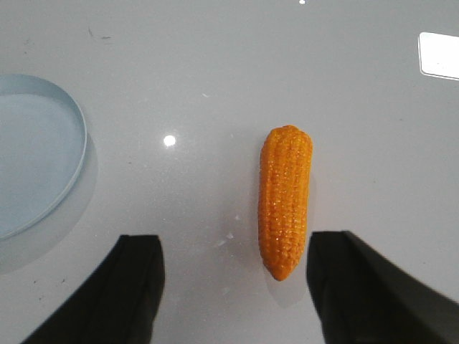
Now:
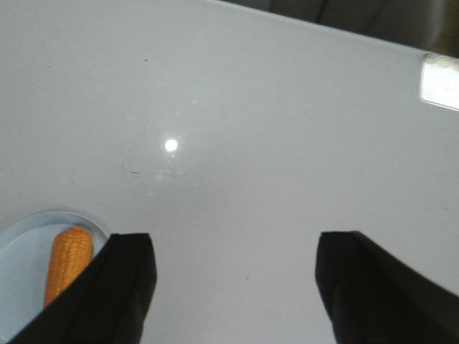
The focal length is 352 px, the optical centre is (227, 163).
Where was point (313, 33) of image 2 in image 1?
out of view
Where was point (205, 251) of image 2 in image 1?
[203, 110]
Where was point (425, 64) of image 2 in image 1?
out of view
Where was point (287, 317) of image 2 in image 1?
[324, 175]
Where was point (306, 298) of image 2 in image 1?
[346, 151]
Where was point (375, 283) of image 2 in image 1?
on the gripper
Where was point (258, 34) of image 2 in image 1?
out of view
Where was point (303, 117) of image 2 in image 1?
out of view
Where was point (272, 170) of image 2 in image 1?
[281, 22]
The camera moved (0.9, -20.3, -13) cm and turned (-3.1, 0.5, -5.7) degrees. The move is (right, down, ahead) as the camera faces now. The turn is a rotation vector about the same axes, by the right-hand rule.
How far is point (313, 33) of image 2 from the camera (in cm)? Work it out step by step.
Match in image 1: out of view, so can't triangulate
Depth by eye ≈ 69.0 cm
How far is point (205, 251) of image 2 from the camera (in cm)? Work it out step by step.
Match in image 1: (203, 110)
Lens distortion: small
Without the rotation = (203, 110) rotated by (3.1, -0.5, 5.7) degrees = (206, 88)
Parallax in y = 88 - 251 = -163 px
Pixels from centre = 88 - 163 = -75 px
Depth = (focal length * move down - pixels from centre * move ahead) / parallax = (352 * (-20.3) - (-75) * (-13)) / (-163) = (-7145.6 - 975) / (-163) = -8120.6 / (-163) = 49.8 cm
